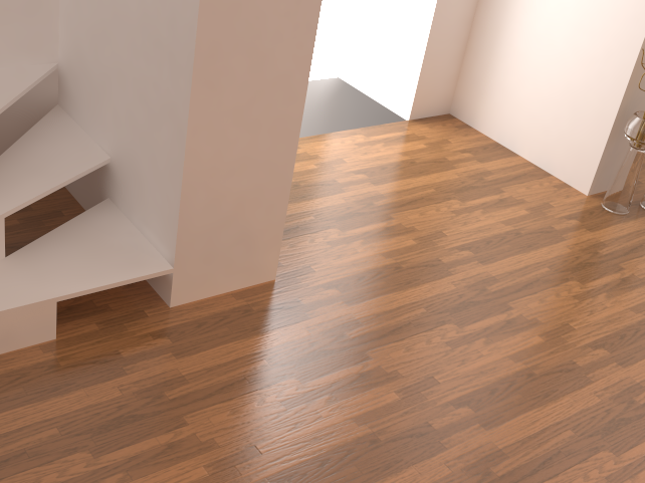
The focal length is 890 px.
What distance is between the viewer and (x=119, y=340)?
10.6 feet

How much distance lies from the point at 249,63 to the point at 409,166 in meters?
1.98

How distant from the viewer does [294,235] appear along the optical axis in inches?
161

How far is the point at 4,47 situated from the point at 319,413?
2.02 metres

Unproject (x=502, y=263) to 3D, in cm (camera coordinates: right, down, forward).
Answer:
(84, 10, 417)

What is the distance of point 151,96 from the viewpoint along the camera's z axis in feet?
10.6

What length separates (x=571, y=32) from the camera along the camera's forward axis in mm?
4832

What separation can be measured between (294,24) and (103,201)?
3.82 ft

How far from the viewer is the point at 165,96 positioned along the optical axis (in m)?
3.15

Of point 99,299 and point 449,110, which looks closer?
point 99,299

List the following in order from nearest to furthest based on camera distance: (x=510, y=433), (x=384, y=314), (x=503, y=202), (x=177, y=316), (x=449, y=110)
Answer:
(x=510, y=433)
(x=177, y=316)
(x=384, y=314)
(x=503, y=202)
(x=449, y=110)

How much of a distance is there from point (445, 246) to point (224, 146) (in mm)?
1429

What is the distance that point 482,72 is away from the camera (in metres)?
5.39

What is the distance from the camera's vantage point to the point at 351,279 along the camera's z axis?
3843 mm

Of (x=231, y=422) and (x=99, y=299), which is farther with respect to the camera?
(x=99, y=299)

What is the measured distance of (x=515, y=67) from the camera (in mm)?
5176

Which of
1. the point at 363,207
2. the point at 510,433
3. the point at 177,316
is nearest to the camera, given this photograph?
the point at 510,433

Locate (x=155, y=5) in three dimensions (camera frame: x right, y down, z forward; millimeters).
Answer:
(-581, -820, 3074)

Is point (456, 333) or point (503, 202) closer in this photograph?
point (456, 333)

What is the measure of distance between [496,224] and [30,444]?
2595 mm

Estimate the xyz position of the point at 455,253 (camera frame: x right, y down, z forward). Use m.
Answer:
(0.62, 0.06, 4.18)

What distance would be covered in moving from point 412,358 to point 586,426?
67 cm

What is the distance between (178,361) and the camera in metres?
3.19
